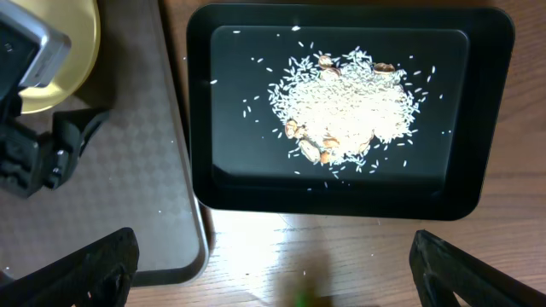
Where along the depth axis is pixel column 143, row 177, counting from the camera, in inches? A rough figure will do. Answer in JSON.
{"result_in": 12}
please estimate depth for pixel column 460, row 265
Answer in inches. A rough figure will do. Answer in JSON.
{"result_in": 3}
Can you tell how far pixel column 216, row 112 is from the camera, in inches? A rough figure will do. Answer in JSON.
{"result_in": 11}
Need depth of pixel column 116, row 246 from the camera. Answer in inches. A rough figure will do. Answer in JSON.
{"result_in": 3}
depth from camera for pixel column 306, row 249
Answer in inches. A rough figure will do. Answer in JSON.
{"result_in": 13}
